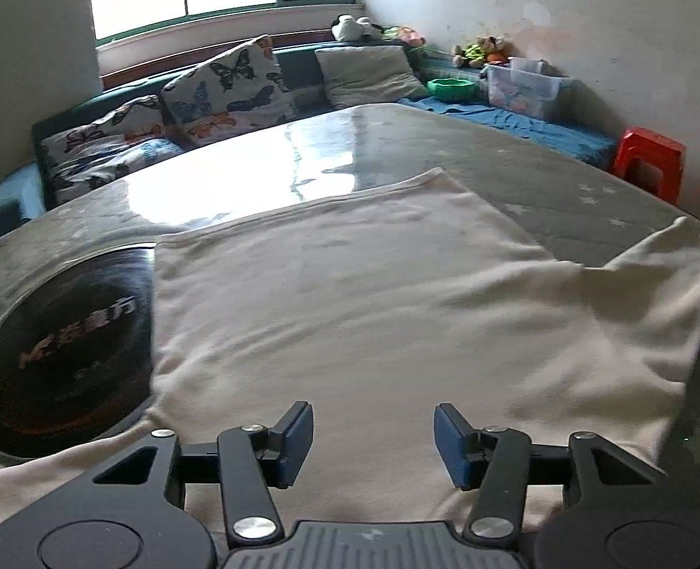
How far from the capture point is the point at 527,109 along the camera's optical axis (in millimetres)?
1774

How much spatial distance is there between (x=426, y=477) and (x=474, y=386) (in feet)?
0.193

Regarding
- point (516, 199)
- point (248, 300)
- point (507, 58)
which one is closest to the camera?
point (248, 300)

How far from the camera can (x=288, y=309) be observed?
0.254 m

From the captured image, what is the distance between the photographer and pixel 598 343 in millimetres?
203

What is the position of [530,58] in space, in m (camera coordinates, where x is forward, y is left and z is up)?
(1.845, -0.968, 1.278)

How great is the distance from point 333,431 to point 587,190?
1.309 ft

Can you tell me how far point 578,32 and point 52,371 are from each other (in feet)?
7.614

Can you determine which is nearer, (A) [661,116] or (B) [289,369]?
(B) [289,369]

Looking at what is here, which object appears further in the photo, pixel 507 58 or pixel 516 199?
pixel 507 58

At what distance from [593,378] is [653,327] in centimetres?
8.0

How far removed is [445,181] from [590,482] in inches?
13.80

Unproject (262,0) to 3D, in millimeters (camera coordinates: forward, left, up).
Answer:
(2317, 643, 2020)

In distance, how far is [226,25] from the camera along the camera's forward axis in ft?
7.211

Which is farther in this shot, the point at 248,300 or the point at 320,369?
the point at 248,300

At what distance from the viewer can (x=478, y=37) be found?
6.677 ft

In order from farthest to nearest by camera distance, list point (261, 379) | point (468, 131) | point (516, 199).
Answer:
1. point (468, 131)
2. point (516, 199)
3. point (261, 379)

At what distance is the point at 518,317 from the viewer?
232 mm

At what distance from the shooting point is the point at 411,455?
0.530ft

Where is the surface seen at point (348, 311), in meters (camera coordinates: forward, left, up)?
(0.248, 0.001, -0.017)

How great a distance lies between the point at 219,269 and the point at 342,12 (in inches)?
120.97

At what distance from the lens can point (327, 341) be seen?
0.228m

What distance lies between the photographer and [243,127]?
5.846 ft
